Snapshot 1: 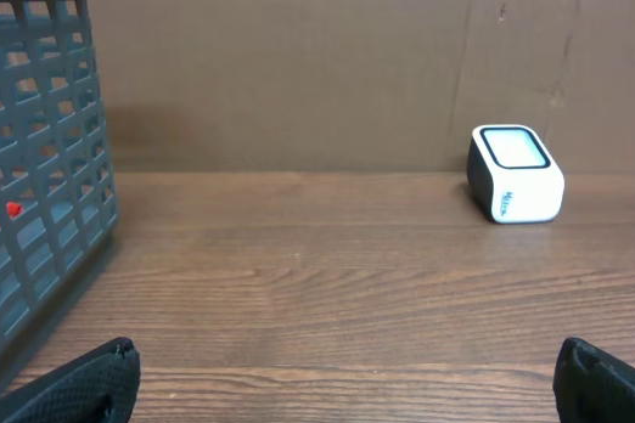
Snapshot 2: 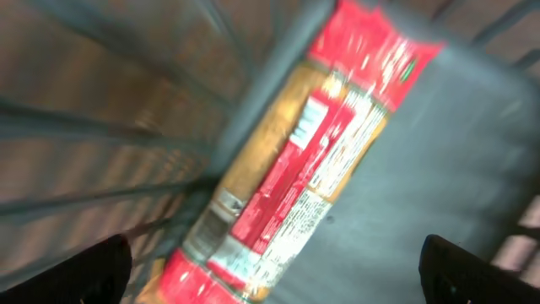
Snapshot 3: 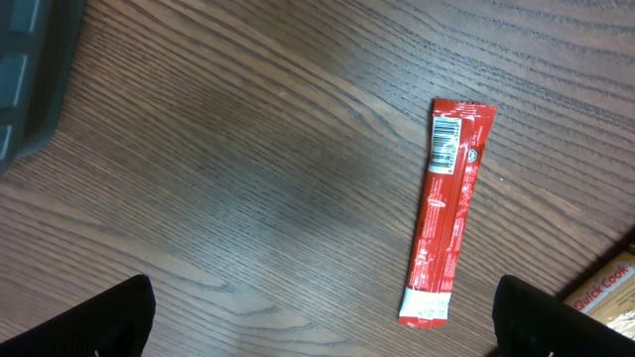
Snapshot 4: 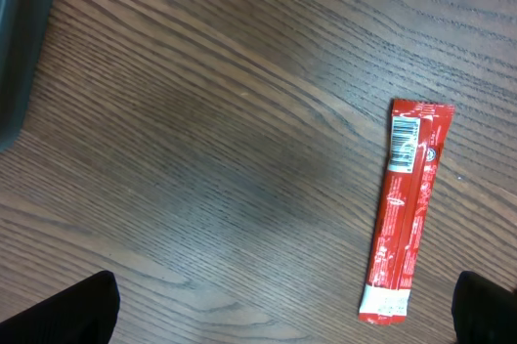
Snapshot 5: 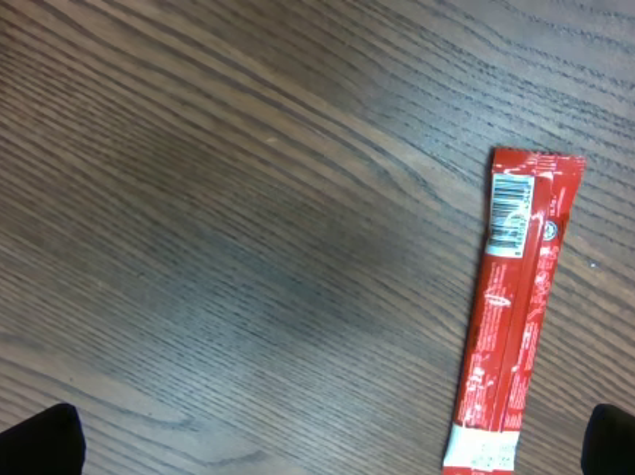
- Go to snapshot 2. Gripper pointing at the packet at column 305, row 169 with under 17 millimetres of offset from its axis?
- no
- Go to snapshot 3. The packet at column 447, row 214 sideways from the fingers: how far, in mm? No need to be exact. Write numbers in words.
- eighty-one millimetres to the right
